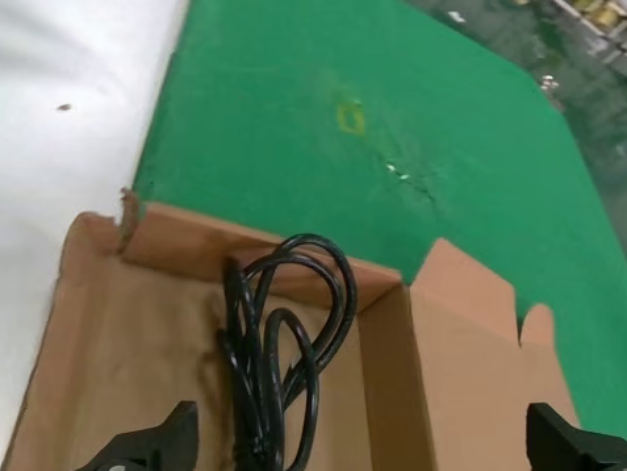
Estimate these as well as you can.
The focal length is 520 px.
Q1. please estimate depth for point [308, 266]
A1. approx. 29.7 centimetres

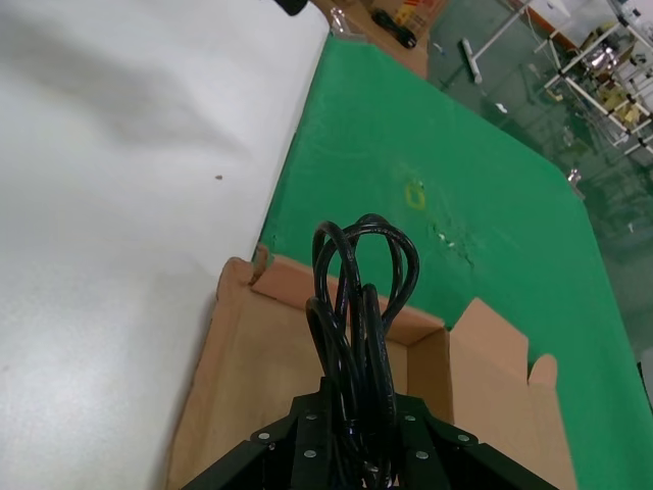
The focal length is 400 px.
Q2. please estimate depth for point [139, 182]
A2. approx. 34.9 centimetres

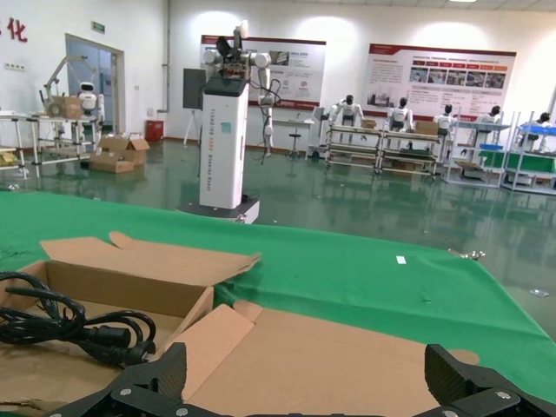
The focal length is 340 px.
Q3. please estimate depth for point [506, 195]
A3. approx. 495.1 centimetres

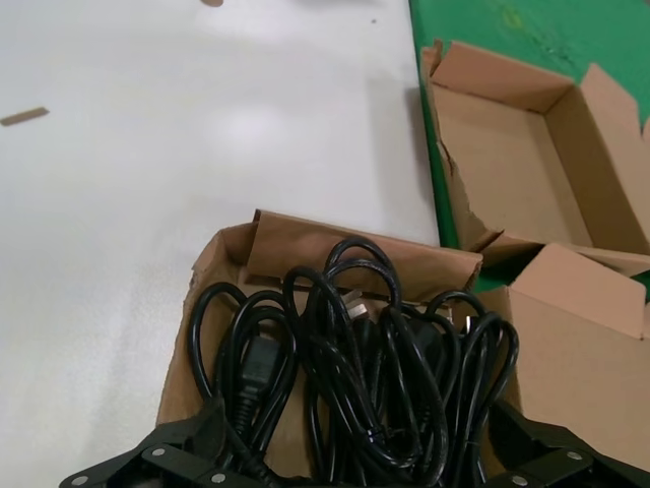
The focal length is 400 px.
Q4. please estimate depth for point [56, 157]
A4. approx. 30.4 centimetres

